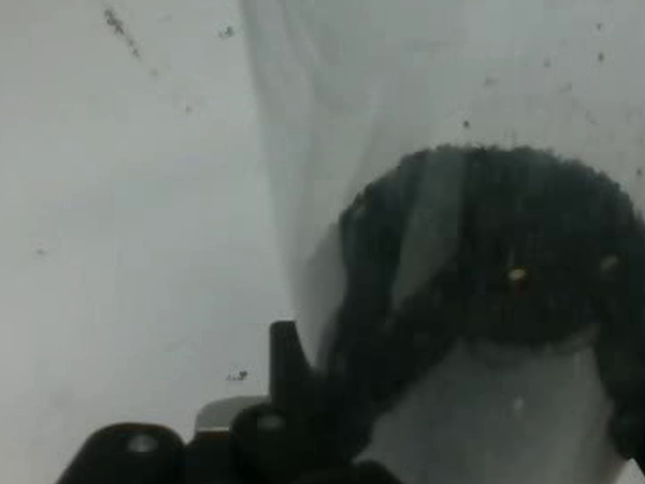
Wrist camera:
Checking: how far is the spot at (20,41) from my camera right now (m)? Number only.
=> 0.507
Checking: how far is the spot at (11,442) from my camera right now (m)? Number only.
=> 0.395
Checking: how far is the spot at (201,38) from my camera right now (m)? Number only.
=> 0.474
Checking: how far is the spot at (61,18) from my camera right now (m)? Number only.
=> 0.507
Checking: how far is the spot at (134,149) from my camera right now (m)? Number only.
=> 0.451
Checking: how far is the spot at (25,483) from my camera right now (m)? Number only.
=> 0.385
